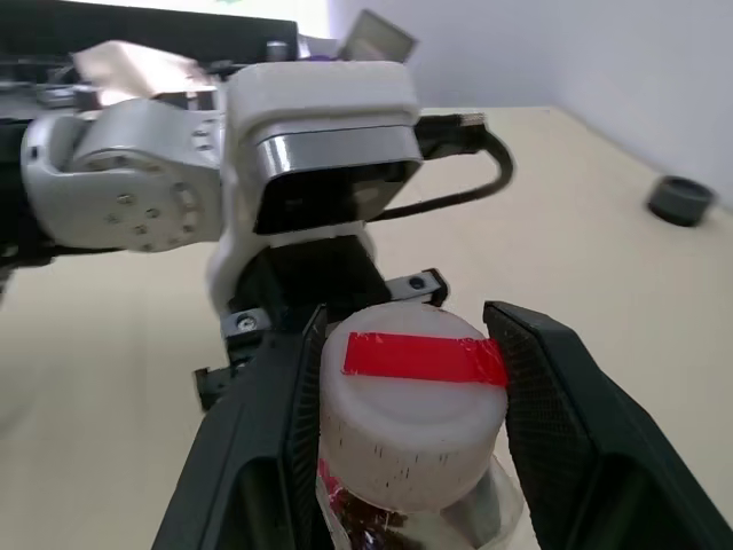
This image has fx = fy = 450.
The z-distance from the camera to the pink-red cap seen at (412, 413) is 8.2 centimeters.
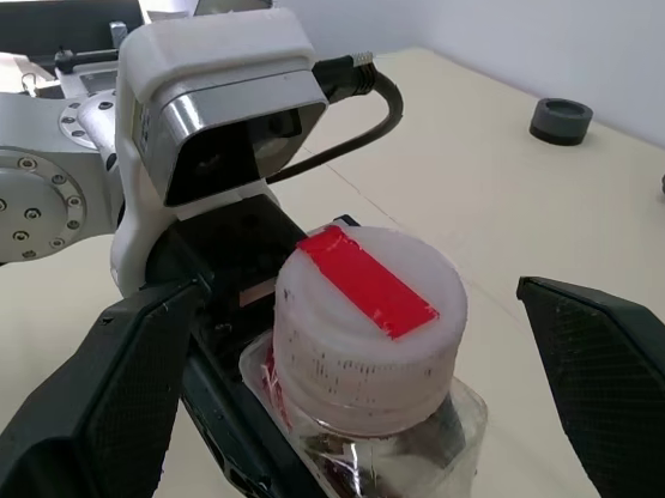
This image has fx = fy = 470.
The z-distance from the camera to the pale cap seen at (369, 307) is 9.6 centimeters.
